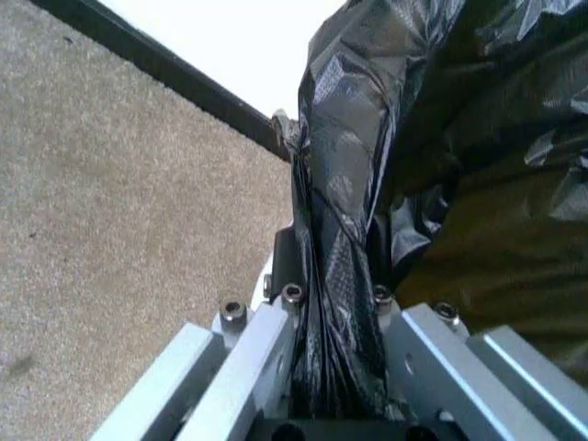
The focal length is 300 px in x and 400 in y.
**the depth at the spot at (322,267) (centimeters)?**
Approx. 9.6 centimeters

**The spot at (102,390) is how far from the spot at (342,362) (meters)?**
Approx. 0.345 meters

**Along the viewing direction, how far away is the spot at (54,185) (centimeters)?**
Approx. 33.4 centimeters

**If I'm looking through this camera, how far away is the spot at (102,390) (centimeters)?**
Approx. 32.6 centimeters

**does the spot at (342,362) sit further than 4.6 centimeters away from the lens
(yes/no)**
Yes

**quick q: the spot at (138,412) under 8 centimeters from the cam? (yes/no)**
Yes

